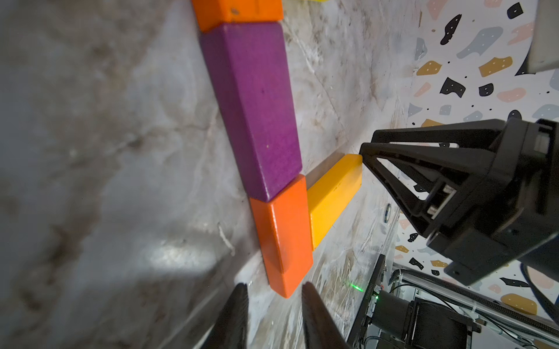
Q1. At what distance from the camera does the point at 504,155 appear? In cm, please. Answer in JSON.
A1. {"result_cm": 10.9}

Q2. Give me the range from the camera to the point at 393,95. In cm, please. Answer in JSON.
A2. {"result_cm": 29.3}

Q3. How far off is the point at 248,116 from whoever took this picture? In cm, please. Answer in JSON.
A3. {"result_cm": 6.7}

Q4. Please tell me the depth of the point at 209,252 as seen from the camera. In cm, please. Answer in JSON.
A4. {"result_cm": 8.1}

